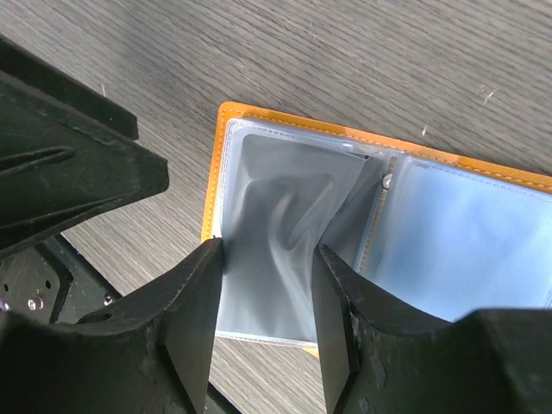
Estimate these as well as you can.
What is the depth value of pixel [174, 330]? [millimeters]
75 millimetres
Depth of pixel [121, 225] from the viewer? [millimeters]
222 millimetres
Estimate depth: pixel [159, 28]. [millimeters]
183 millimetres
closer to camera: pixel [369, 207] or pixel [365, 338]?
pixel [365, 338]
